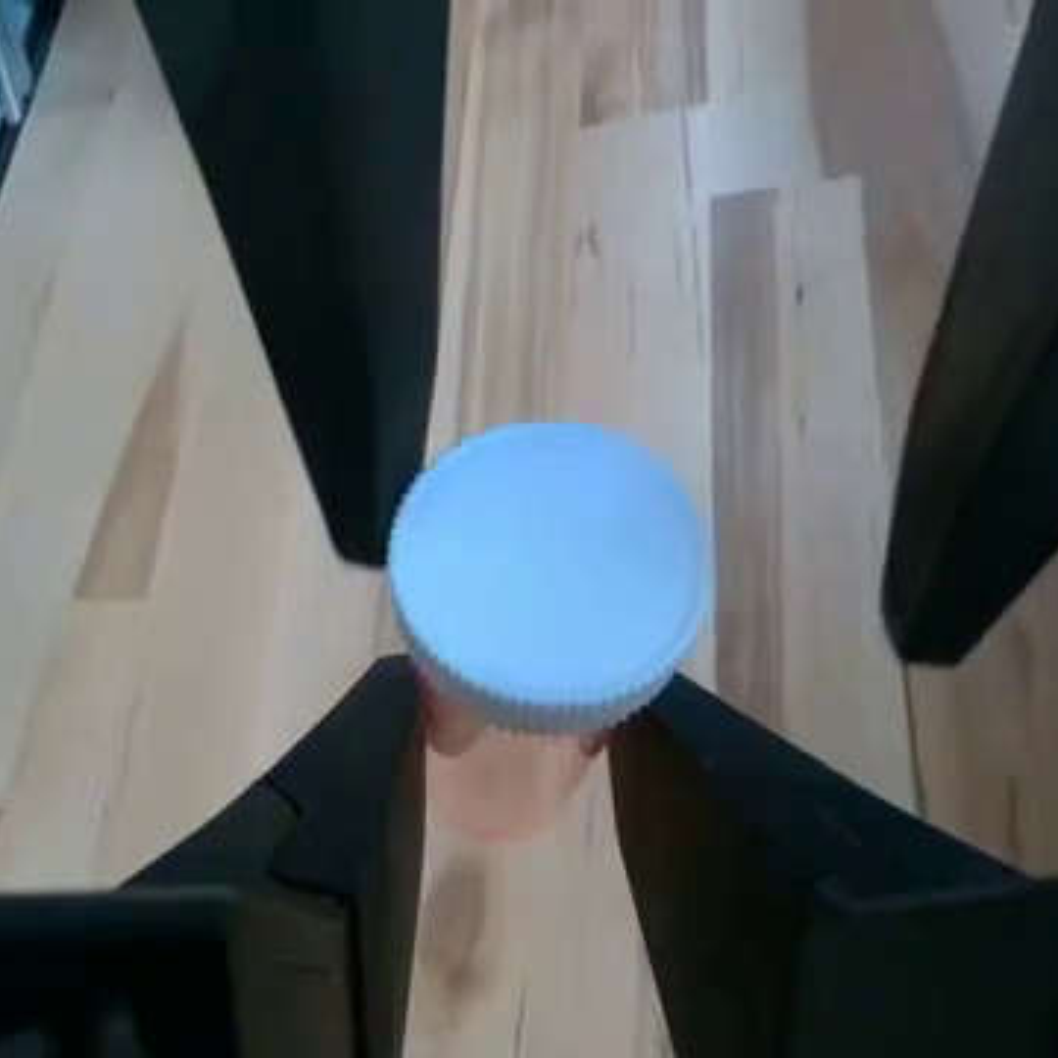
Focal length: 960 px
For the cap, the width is 0.025 metres.
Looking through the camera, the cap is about 0.075 metres away.
